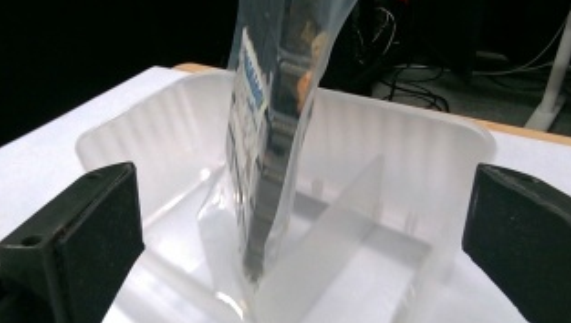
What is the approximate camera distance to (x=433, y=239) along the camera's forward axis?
26.5 centimetres

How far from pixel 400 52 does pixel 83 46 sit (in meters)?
1.412

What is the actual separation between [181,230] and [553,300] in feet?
0.902

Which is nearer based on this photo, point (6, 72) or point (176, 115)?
point (176, 115)

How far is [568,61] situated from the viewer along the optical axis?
1.360 m

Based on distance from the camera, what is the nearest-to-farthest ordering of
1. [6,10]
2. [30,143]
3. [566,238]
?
[566,238] → [30,143] → [6,10]

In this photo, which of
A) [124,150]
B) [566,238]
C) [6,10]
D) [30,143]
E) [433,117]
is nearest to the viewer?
[566,238]

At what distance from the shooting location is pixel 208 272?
0.274 metres

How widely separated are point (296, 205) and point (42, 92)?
1008 mm

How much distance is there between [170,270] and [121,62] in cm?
116.7

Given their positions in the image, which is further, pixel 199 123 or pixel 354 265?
pixel 199 123

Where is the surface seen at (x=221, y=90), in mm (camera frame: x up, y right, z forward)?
(60, -54, 333)

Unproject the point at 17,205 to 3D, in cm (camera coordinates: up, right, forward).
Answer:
(-4.3, -26.2, 37.3)

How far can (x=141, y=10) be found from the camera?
1.259 meters

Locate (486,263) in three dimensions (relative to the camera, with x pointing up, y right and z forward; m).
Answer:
(-0.023, 0.045, 0.090)

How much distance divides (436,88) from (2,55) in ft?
5.351

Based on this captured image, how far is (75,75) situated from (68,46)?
0.270 ft

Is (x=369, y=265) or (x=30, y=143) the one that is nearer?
(x=369, y=265)

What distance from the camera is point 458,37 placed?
5.165 ft

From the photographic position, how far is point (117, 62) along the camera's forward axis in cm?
122.6

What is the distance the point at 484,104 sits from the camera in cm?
165.6

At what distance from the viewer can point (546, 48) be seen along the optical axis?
1657mm

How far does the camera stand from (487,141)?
0.208 metres
